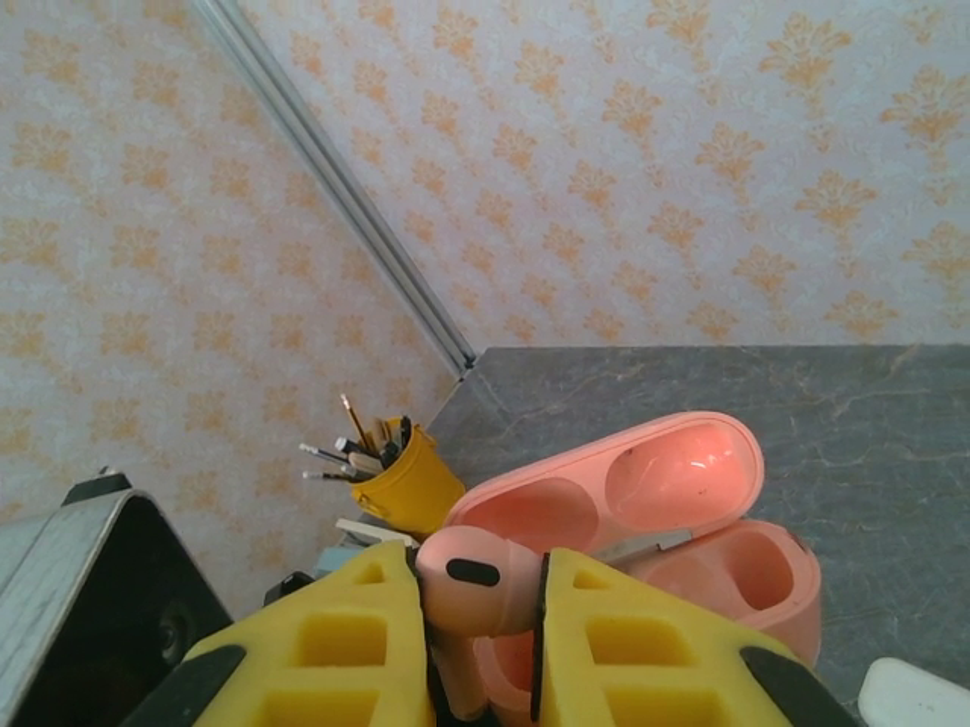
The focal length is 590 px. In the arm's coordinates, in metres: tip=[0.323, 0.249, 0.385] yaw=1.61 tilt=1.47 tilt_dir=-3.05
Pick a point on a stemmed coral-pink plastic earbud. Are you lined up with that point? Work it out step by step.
Stemmed coral-pink plastic earbud: at (466, 571)
Going straight down, the gripper lands at: (493, 581)
Error right in the picture ≈ 0.003 m
Error up in the picture ≈ -0.008 m
Picture right, in the arm's axes = (cos(yaw), sin(yaw)) = (cos(1.61), sin(1.61)) = (-0.039, 0.999)
Picture up, in the arm's axes = (-sin(yaw), cos(yaw)) = (-0.999, -0.039)
Move = error right * picture right + error up * picture up = 0.003 * (-0.039, 0.999) + (-0.008) * (-0.999, -0.039) = (0.008, 0.003) m
Goal = tip + move = (0.323, 0.249) + (0.008, 0.003) = (0.331, 0.252) m
Length of the move = sqrt(0.008^2 + 0.003^2) = 0.009 m
Lined up (within 0.02 m)? 0.009 < 0.02, so yes
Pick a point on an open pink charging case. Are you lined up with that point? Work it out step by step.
Open pink charging case: at (667, 492)
Going straight down, the gripper lands at: (493, 581)
Error right in the picture ≈ 0.028 m
Error up in the picture ≈ 0.020 m
Picture right, in the arm's axes = (cos(yaw), sin(yaw)) = (cos(1.61), sin(1.61)) = (-0.039, 0.999)
Picture up, in the arm's axes = (-sin(yaw), cos(yaw)) = (-0.999, -0.039)
Move = error right * picture right + error up * picture up = 0.028 * (-0.039, 0.999) + 0.020 * (-0.999, -0.039) = (-0.021, 0.027) m
Goal = tip + move = (0.323, 0.249) + (-0.021, 0.027) = (0.302, 0.276) m
Length of the move = sqrt((-0.021)^2 + 0.027^2) = 0.034 m
Lined up (within 0.02 m)? 0.034 >= 0.02, so no
